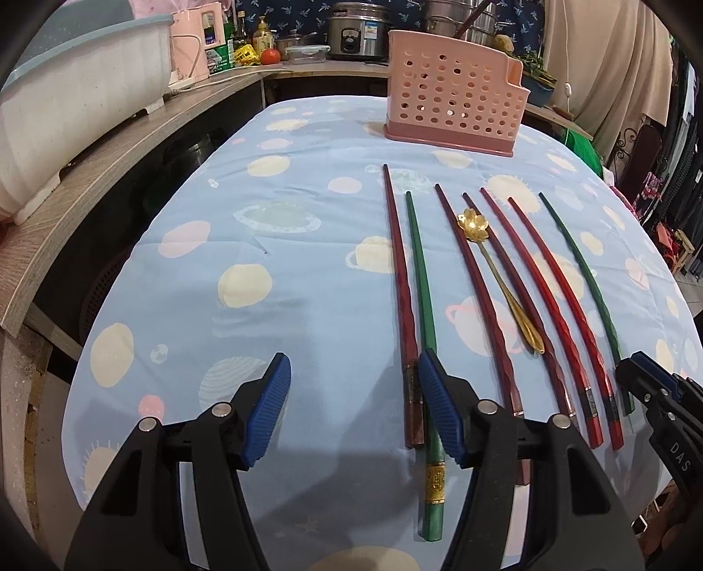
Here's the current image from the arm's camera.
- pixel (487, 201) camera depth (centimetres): 22.2
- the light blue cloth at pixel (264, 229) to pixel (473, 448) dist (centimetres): 18.6
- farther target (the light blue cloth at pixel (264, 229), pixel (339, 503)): light blue cloth at pixel (264, 229)
